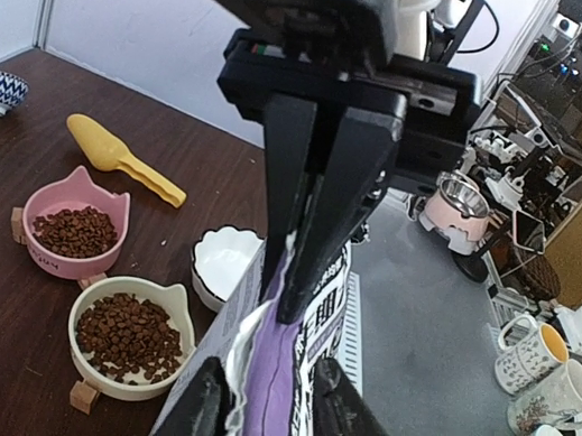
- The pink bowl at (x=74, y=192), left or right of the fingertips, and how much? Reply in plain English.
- The TCP must translate sideways to align with the pink bowl at (x=74, y=192), by 9.9 in to the left.
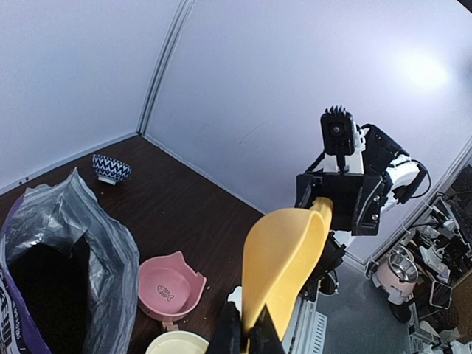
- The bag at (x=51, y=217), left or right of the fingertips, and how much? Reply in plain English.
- The TCP must translate sideways to align with the bag at (x=51, y=217), by 8.0 in to the left.
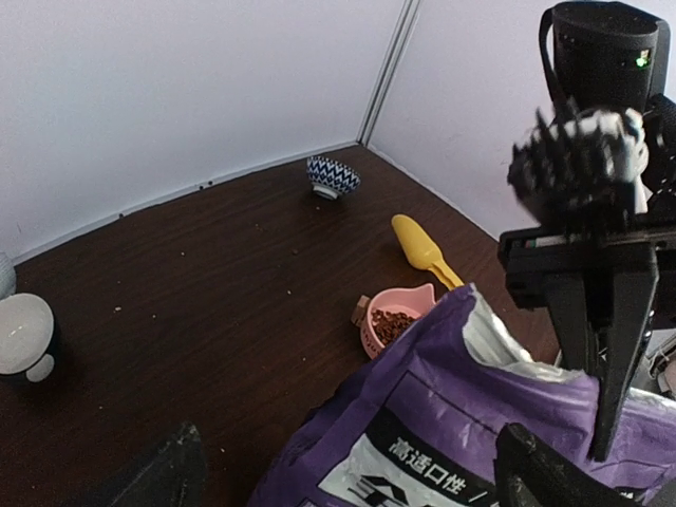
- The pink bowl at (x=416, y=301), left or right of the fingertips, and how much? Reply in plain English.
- The TCP must translate sideways to align with the pink bowl at (x=416, y=301), by 3.9 in to the right.
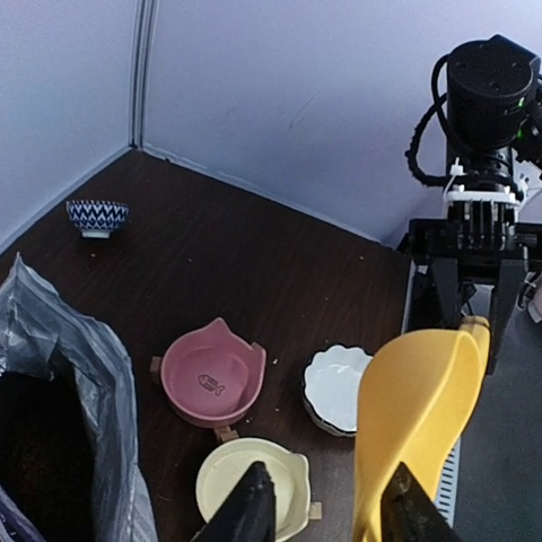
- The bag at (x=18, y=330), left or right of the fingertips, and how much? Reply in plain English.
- The TCP must translate sideways to align with the bag at (x=18, y=330), by 8.4 in to the left.
